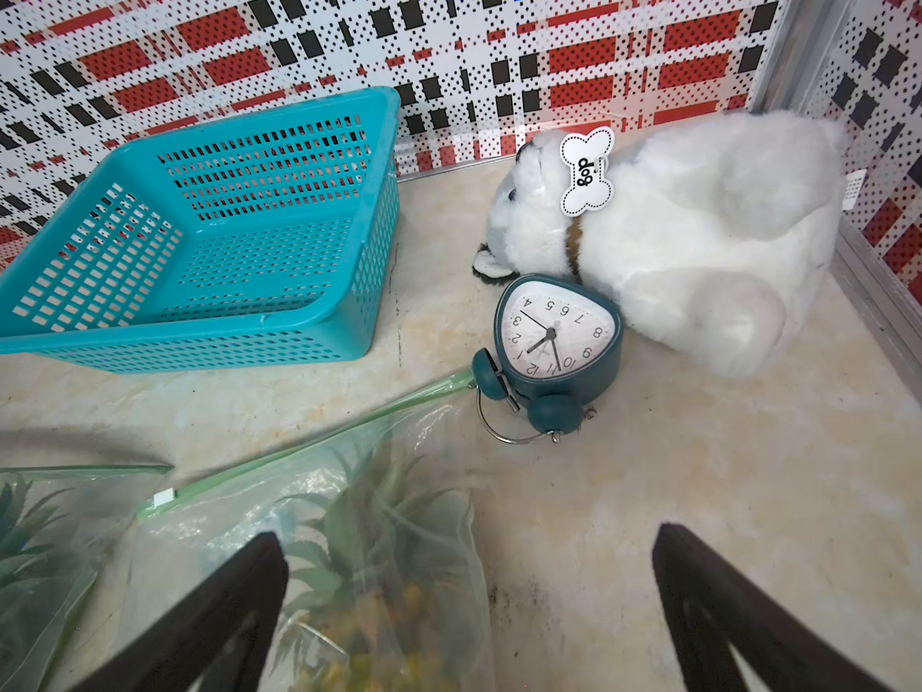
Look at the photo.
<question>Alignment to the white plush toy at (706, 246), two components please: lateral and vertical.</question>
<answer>13.7 centimetres right and 3.3 centimetres up, roughly.</answer>
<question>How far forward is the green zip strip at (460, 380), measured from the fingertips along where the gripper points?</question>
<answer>That'd be 20.7 centimetres.</answer>
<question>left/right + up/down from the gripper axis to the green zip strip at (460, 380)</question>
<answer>It's 0.7 centimetres left and 8.1 centimetres down.</answer>
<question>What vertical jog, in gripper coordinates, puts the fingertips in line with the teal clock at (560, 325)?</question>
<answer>Go 2.1 centimetres down.</answer>
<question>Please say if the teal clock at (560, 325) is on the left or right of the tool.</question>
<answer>Right, I think.</answer>
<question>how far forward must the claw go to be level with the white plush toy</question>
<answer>Around 16.2 centimetres forward.</answer>
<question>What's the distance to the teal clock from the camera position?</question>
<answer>26.3 centimetres, roughly.</answer>
